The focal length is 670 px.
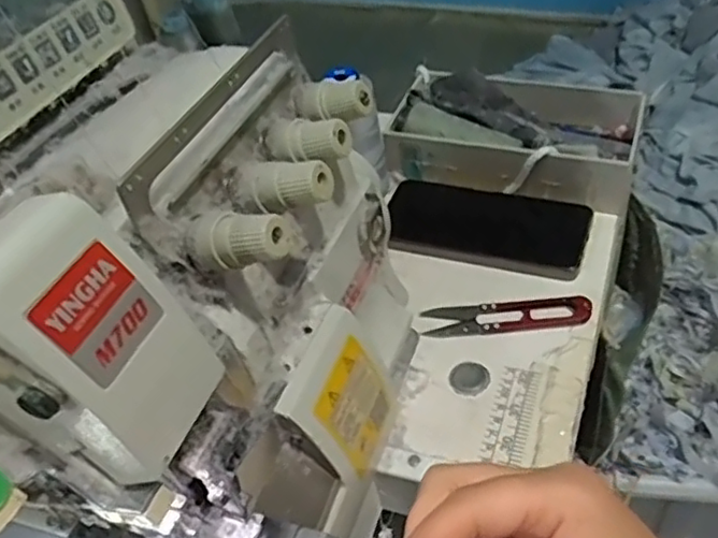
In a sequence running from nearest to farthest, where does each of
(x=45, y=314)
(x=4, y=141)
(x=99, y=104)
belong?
(x=45, y=314) → (x=4, y=141) → (x=99, y=104)

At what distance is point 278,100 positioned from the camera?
32.7 centimetres

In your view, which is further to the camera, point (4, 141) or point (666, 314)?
point (666, 314)

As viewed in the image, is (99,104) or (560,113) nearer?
(99,104)

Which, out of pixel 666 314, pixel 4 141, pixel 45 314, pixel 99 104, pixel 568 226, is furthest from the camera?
pixel 666 314

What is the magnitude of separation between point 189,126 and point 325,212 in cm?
10.6

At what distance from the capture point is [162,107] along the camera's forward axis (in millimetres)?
318

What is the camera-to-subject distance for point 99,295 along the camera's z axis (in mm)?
210

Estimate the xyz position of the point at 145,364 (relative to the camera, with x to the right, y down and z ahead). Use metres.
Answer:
(-0.066, 0.030, 0.222)

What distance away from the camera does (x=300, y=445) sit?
32.2 centimetres

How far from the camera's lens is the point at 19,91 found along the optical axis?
0.988 ft

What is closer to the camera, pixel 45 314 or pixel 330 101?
pixel 45 314

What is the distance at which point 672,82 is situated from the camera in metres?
2.020

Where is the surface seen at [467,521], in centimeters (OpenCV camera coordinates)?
(3.7, 8.6, 22.3)

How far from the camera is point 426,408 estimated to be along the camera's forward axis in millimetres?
426

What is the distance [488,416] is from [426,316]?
93 mm

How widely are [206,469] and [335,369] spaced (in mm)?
90

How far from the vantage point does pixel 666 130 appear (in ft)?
6.148

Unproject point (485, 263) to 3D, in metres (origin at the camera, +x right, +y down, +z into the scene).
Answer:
(0.097, -0.004, 0.508)

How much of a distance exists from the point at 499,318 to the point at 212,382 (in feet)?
0.878

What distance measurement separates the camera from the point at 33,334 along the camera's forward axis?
19.4 cm

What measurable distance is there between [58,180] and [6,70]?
0.069m

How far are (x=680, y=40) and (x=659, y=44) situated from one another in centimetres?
7.6
